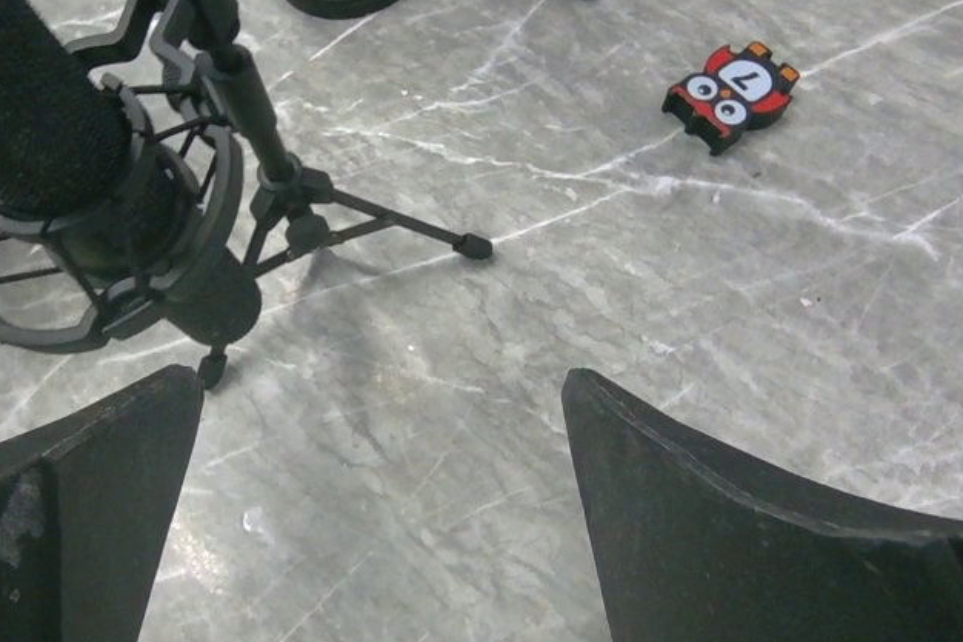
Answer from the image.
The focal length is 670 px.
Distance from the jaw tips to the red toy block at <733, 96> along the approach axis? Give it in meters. 0.269 meters
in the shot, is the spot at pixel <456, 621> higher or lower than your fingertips lower
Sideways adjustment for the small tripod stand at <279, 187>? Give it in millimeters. 54 millimeters to the left
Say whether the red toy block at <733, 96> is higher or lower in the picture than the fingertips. higher
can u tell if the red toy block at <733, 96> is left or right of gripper right
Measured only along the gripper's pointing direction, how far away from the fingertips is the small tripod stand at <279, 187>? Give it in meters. 0.169 meters
